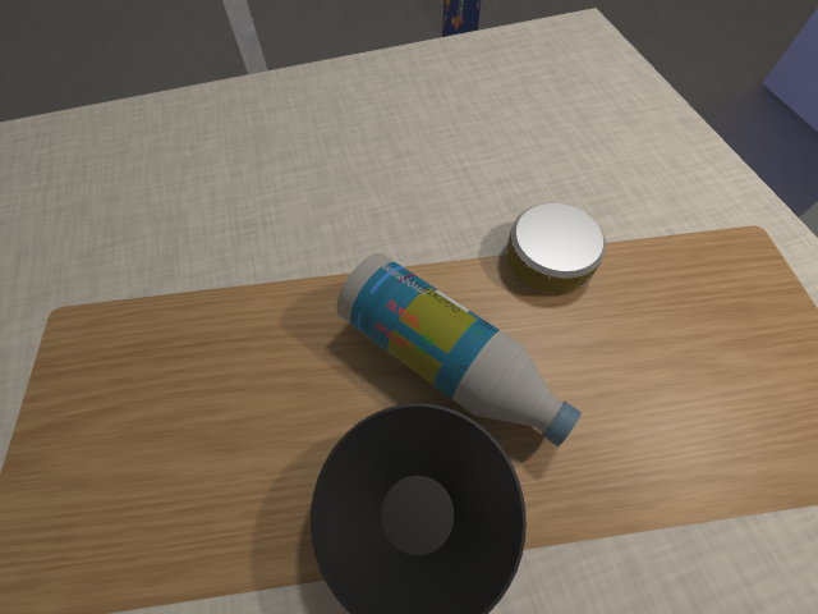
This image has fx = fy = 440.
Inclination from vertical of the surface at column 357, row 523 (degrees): 45
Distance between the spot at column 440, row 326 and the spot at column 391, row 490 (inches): 5.0
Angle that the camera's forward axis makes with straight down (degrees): 30
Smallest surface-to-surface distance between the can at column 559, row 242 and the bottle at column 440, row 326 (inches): 2.9
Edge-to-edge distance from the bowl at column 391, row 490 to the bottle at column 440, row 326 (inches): 0.4
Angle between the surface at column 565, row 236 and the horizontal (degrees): 0
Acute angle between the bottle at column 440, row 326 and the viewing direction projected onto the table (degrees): 50
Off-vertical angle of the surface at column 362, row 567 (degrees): 44
